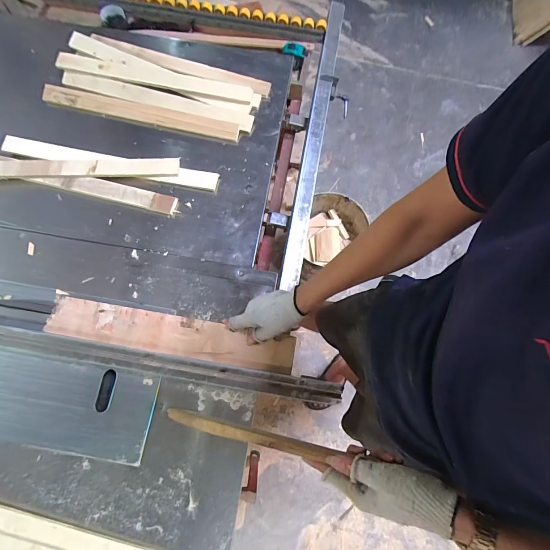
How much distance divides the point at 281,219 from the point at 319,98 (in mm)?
316

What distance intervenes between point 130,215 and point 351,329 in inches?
21.10

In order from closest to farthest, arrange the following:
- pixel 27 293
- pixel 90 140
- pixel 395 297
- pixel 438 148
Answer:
pixel 395 297, pixel 27 293, pixel 90 140, pixel 438 148

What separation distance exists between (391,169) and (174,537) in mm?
1515

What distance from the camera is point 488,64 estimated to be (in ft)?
5.008

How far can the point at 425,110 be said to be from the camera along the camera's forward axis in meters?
1.519

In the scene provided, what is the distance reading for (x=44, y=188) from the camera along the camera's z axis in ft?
2.325

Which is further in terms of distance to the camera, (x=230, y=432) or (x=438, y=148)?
(x=438, y=148)

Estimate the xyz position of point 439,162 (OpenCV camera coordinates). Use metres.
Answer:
(0.729, -0.497, 1.431)

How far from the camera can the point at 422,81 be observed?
5.112 feet

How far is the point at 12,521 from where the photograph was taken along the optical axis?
0.538m

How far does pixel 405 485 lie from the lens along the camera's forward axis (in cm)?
35.4

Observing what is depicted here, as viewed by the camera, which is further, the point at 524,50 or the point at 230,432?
the point at 524,50

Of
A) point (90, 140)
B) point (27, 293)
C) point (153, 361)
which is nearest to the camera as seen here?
point (153, 361)

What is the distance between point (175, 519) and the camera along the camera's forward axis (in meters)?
0.563

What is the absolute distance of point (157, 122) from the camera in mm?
759

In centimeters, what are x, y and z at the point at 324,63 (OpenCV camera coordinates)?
(12.7, -53.9, 82.2)

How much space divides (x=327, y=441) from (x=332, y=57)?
4.097ft

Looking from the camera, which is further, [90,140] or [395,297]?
[90,140]

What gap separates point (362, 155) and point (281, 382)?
1.264 m

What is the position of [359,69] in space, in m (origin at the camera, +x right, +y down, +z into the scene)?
(0.413, -1.004, 1.579)

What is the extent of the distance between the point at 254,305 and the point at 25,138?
2.203ft

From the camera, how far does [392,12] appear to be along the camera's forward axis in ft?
5.442
